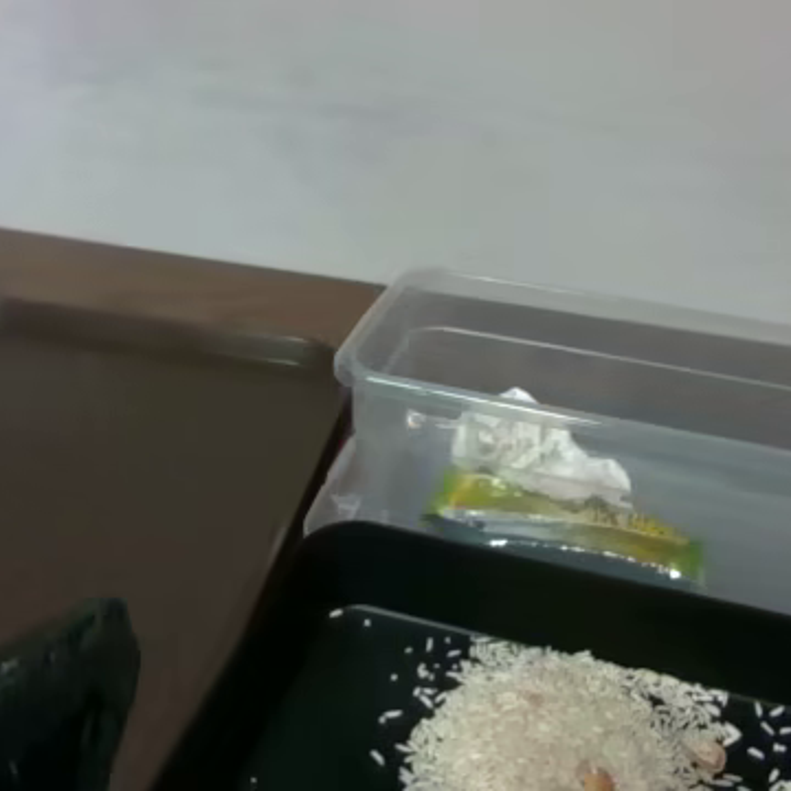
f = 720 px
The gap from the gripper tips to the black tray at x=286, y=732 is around 0.198 metres.
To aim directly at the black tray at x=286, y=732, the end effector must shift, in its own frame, down.
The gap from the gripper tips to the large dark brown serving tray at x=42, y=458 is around 0.364 metres.
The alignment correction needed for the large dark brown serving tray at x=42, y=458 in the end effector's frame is 0.231 metres to the left and 0.117 metres down.
